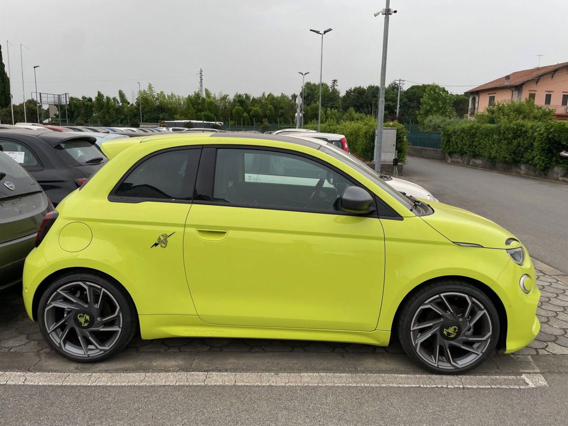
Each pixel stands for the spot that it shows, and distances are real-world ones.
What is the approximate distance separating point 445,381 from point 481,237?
1047mm

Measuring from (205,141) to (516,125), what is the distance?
18.8m

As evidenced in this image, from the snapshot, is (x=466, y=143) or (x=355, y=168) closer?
(x=355, y=168)

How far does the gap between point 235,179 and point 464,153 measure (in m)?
22.5

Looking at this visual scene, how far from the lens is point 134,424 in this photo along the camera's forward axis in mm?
2605

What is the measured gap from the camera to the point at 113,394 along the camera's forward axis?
289cm

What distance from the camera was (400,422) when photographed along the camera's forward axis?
2.65 m

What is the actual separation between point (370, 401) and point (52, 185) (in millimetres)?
4859

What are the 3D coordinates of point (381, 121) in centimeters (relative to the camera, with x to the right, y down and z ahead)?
(334, -312, 1518)

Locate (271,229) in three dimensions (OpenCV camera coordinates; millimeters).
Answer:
(-87, 110, 3021)

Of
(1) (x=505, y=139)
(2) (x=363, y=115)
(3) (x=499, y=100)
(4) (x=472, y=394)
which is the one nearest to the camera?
(4) (x=472, y=394)

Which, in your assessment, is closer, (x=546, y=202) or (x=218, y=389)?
(x=218, y=389)

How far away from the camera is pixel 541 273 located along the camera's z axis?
5629 mm

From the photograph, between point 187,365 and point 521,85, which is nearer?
point 187,365

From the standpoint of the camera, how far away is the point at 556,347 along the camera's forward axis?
12.0 ft

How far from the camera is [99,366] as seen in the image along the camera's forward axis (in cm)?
326

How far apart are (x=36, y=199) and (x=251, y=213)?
8.38 ft

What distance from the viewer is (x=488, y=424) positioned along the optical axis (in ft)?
8.65

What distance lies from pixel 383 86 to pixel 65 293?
14031 mm

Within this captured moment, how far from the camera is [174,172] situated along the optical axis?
3.23 metres

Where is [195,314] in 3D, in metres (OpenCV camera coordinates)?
(-0.63, 0.73, 3.18)

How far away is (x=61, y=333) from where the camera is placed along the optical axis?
3.29 meters

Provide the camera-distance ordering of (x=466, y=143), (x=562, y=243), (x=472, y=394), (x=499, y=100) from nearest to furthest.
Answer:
(x=472, y=394), (x=562, y=243), (x=466, y=143), (x=499, y=100)
